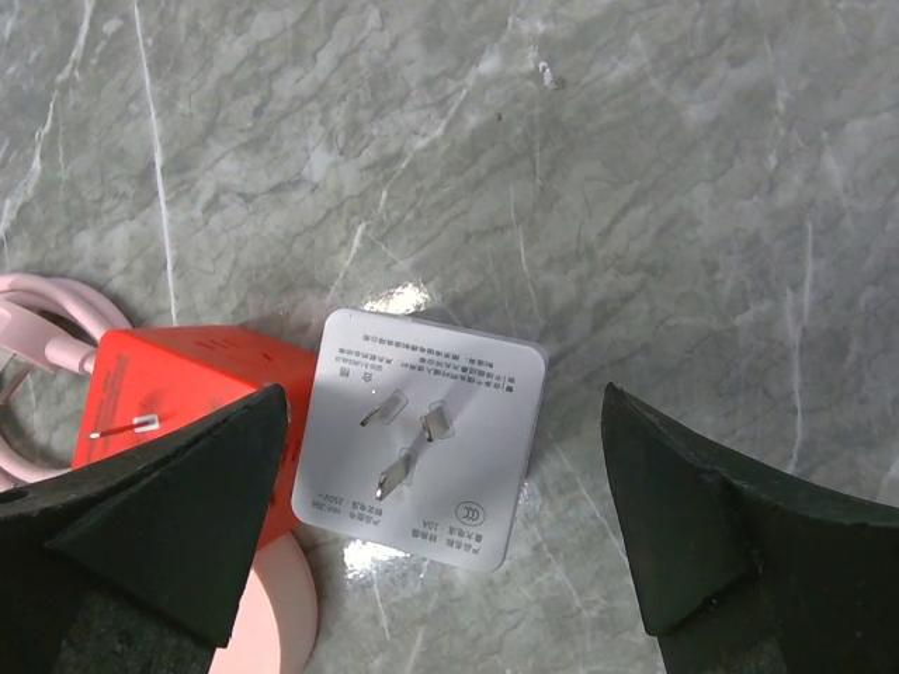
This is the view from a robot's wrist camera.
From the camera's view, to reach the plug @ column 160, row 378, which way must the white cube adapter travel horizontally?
left
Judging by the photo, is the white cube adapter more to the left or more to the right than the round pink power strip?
right
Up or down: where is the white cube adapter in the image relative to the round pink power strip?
up
